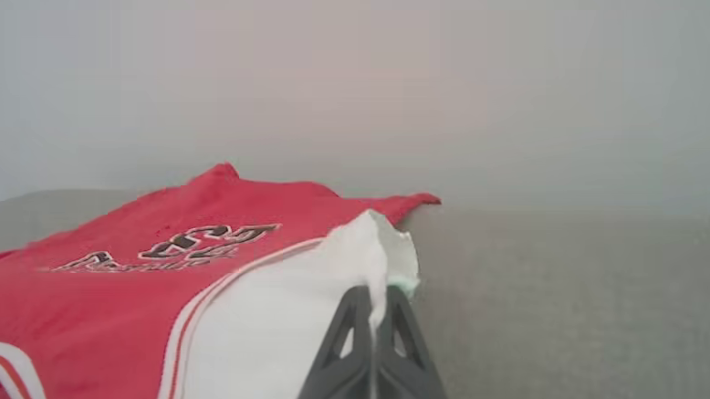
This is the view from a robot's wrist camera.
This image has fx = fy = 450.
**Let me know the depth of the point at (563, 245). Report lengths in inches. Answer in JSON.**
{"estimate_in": 12.9}

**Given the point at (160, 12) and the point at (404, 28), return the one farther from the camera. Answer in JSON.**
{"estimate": "point at (160, 12)"}

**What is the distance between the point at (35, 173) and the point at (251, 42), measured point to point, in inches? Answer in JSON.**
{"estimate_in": 23.5}

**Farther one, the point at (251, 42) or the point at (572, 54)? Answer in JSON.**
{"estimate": "point at (251, 42)"}

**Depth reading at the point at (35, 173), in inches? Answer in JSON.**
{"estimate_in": 33.9}

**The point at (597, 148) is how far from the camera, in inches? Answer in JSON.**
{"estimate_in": 18.1}

